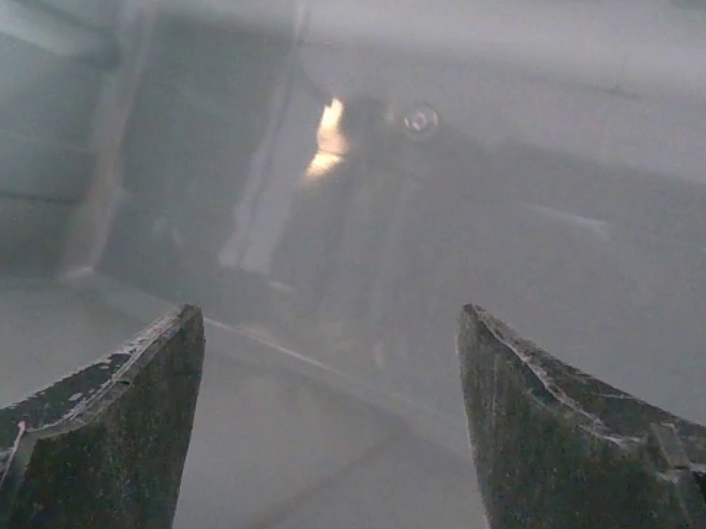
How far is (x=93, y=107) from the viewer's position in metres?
0.34

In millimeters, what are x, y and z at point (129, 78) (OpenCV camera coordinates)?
(-128, -107, 352)

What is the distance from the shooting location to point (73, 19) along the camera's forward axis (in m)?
0.31

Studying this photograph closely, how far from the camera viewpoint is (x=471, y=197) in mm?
275

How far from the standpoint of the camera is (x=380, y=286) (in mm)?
291

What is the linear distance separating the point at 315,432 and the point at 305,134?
0.14 metres

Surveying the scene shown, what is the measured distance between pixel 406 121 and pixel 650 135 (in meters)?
0.10

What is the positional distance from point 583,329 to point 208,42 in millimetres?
237

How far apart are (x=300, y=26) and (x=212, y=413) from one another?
0.19 m

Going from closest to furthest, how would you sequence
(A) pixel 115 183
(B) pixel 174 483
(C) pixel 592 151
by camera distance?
(B) pixel 174 483 → (C) pixel 592 151 → (A) pixel 115 183

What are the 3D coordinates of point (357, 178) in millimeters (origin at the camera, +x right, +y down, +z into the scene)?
(2, -41, 296)

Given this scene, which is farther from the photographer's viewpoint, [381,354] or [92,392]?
[381,354]

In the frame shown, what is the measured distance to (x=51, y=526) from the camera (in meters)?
0.07

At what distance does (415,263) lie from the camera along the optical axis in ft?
0.93

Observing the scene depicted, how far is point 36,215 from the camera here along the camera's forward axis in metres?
0.33

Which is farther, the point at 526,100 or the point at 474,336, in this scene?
the point at 526,100

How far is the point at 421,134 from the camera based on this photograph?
0.930 feet

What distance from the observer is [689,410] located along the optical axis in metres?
0.24

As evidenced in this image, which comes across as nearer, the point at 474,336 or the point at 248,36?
the point at 474,336

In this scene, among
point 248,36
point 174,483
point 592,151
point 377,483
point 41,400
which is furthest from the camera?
point 248,36

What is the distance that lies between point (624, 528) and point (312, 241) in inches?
9.70

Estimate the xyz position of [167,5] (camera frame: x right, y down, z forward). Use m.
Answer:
(-0.104, -0.145, 0.342)

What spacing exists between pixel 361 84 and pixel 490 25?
0.06 metres
